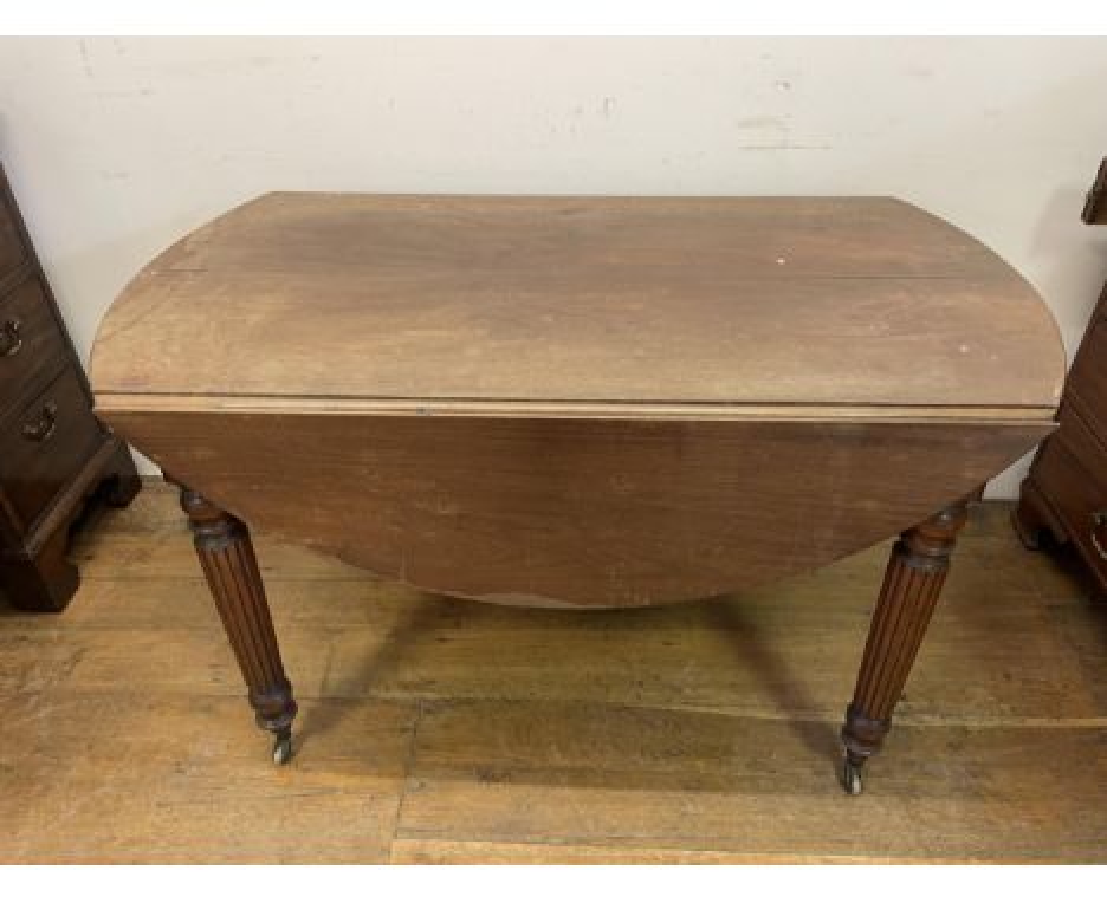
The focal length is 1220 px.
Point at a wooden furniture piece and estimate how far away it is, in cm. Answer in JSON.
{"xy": [583, 400], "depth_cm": 149.2}
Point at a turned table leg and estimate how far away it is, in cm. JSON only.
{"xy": [897, 634], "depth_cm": 173.5}
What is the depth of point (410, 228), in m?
1.87
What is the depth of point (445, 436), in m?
1.51
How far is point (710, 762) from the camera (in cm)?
198.9
